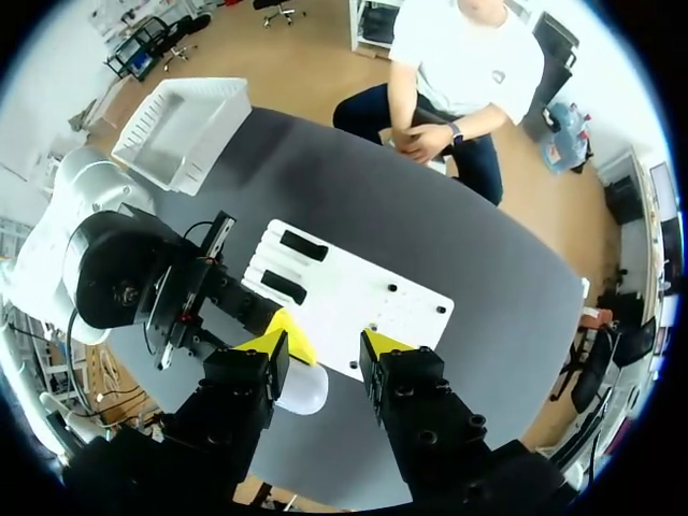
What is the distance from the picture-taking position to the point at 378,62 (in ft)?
4.271

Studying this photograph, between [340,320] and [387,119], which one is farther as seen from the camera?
[387,119]

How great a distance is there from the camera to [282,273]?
1.036ft

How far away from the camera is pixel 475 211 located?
0.316m

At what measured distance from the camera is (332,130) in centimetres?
35.8

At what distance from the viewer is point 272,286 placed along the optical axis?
0.292m

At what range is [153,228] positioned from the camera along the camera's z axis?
11.3 centimetres

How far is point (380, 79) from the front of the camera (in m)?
1.272

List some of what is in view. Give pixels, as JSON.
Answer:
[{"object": "case", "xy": [303, 390]}]

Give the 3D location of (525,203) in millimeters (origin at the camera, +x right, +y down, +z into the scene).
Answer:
(1247, -304, 1049)

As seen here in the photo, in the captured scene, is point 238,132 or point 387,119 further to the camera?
point 387,119

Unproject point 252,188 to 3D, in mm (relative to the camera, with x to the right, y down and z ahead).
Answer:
(-131, -102, 350)

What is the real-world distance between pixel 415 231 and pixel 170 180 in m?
0.477

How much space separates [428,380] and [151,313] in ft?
0.561

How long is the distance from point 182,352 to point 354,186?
0.414 meters

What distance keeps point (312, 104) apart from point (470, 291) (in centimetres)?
144.7

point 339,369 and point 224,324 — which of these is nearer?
point 339,369

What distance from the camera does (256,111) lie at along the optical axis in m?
0.380
